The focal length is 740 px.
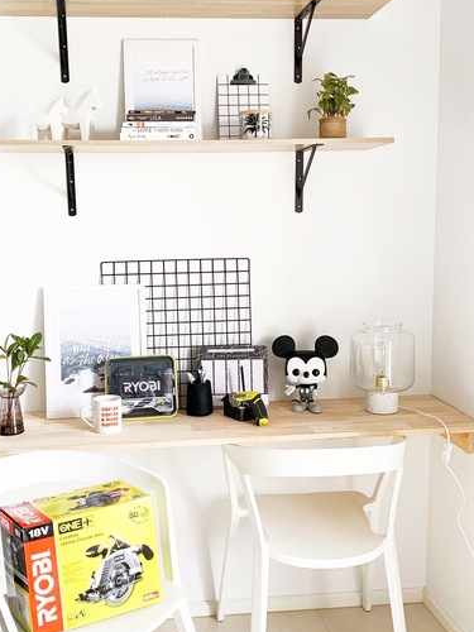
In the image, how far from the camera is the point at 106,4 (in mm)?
2204

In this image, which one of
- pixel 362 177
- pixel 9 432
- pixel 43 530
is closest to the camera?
pixel 43 530

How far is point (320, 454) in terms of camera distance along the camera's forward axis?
78.2 inches

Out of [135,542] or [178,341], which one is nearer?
[135,542]

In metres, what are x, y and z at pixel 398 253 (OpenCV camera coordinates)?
(0.55, -0.21, 2.59)

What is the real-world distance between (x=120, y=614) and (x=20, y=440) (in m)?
0.64

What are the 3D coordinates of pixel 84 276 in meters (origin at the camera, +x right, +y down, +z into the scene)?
(-0.51, -0.13, 2.42)

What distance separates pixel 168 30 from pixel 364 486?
168 cm

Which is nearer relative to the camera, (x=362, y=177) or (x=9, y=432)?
(x=9, y=432)

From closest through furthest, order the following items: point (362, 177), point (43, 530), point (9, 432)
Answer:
point (43, 530)
point (9, 432)
point (362, 177)

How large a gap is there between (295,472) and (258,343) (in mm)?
635

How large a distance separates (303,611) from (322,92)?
177 cm

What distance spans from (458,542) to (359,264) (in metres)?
0.97

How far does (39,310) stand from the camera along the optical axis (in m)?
2.40

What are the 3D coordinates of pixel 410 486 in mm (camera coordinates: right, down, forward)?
(616, 609, 2687)

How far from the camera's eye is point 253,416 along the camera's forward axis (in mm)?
2273

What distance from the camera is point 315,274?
100 inches

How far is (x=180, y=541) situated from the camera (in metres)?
2.54

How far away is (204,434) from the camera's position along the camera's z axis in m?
2.15

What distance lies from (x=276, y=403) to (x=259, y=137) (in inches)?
34.7

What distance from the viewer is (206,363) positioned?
241 cm

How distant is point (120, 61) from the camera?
2.36m

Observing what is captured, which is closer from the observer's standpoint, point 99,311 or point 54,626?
point 54,626
